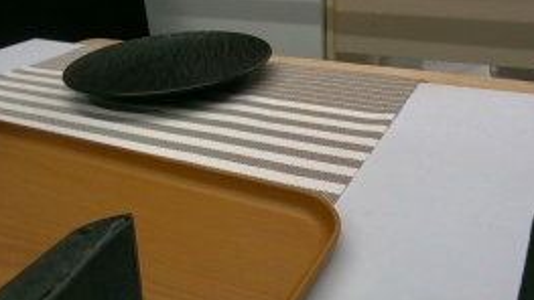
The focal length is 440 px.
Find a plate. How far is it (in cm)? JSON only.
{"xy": [177, 63], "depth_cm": 47.8}
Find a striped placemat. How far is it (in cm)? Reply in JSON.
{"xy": [291, 130], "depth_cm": 34.6}
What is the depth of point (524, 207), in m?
0.250
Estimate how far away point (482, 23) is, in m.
1.294
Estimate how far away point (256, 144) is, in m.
0.327
